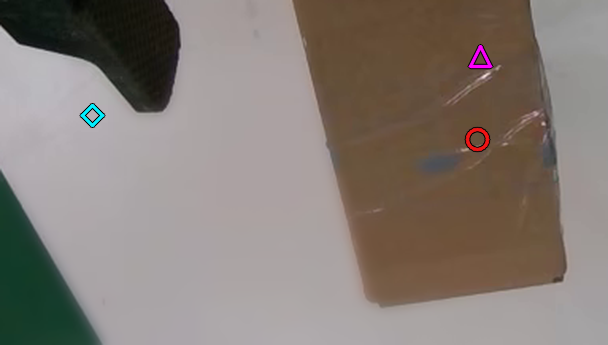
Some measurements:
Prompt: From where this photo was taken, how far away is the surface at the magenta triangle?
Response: 5.8 inches

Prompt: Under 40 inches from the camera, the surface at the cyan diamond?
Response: yes

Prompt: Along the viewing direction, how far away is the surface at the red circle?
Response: 6.1 inches

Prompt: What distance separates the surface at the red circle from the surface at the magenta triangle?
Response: 0.8 inches

